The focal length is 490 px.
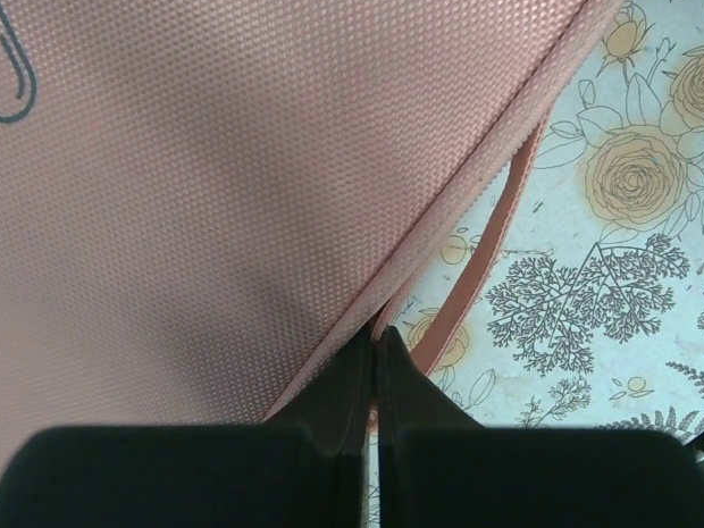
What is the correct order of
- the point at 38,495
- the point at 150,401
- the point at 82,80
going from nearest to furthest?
the point at 38,495 → the point at 82,80 → the point at 150,401

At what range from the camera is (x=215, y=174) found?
0.106 meters

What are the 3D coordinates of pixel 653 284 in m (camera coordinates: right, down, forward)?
(0.127, 0.009, 0.196)

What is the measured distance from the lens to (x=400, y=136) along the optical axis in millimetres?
98

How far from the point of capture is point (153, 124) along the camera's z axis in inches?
4.17

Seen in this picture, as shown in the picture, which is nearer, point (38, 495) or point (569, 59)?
point (38, 495)

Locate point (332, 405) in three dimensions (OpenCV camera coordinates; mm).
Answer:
(-3, 25, 85)

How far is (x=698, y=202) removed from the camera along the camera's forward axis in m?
0.186

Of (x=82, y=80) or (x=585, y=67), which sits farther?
(x=585, y=67)

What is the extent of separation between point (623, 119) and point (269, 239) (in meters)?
0.155

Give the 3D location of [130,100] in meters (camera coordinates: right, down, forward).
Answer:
(-0.046, -0.034, 0.105)

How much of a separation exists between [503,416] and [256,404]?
0.140 metres

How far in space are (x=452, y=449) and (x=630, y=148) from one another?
195 mm

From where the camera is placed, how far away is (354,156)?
0.327 feet

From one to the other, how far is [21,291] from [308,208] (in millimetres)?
83

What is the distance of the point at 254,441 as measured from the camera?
0.033 m

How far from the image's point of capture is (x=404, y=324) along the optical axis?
220 millimetres

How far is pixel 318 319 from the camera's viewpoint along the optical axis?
11.3cm

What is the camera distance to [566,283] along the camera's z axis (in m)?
0.203

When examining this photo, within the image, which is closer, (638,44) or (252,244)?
(252,244)

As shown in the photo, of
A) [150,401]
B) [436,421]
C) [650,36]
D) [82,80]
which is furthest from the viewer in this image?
[650,36]

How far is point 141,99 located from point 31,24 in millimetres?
27

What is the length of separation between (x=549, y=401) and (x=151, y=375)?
17.0 cm
